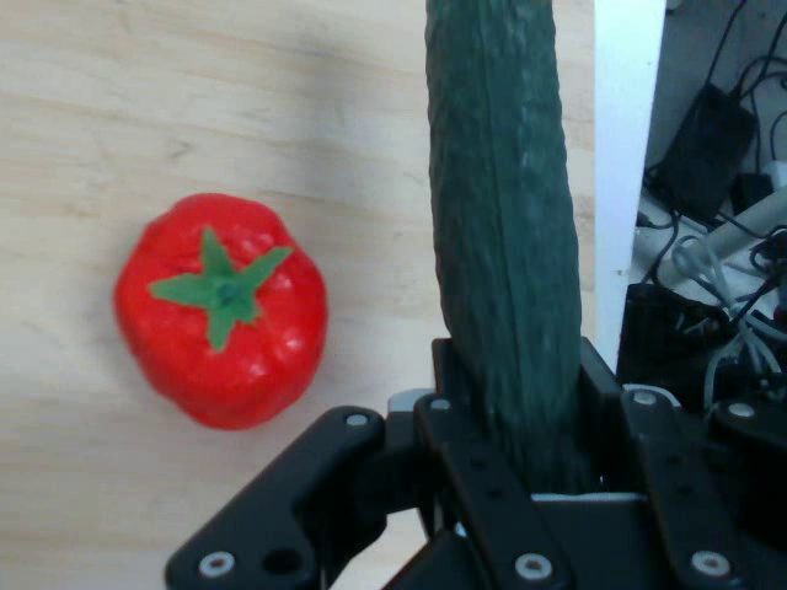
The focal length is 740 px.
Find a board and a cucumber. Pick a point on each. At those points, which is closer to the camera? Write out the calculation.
Board: pixel (100, 123), depth: about 30.4 cm
Cucumber: pixel (504, 221), depth: about 17.2 cm
Comparison: 17.2 < 30.4
Closer: cucumber
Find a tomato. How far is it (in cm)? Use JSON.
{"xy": [223, 309], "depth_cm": 23.9}
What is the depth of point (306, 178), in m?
0.319
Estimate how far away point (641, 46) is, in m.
0.398
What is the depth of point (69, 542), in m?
0.256
